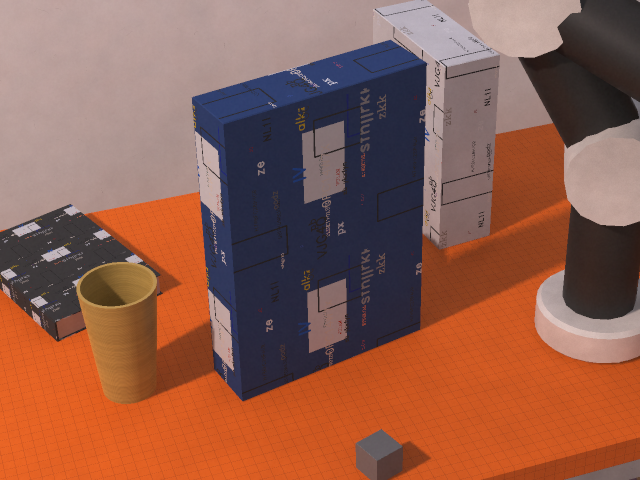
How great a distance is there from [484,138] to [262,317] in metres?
0.323

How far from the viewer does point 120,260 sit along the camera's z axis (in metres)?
1.332

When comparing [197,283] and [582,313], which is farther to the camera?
[197,283]

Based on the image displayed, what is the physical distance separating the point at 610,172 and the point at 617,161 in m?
0.012

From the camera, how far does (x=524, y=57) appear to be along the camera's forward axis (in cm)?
109.7

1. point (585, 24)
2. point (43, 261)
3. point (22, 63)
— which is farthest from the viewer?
point (22, 63)

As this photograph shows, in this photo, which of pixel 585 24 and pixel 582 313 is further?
pixel 582 313

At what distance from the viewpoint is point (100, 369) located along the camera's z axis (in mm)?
1171

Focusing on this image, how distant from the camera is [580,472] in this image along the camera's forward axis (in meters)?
1.136

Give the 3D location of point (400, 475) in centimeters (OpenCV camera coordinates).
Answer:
(6.6, 19.3, 110.3)

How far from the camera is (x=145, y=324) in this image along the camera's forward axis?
3.743 ft

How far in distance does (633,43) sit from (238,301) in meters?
0.381

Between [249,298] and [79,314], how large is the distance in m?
0.218

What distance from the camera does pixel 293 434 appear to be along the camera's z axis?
1.147m

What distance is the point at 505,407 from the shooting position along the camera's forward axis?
117.0 centimetres

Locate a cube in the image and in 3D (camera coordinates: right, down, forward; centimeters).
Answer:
(379, 456), at (4.8, 17.5, 108.2)

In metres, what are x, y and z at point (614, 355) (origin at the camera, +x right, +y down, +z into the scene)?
(0.265, 0.104, 1.208)

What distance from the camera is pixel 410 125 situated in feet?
3.723
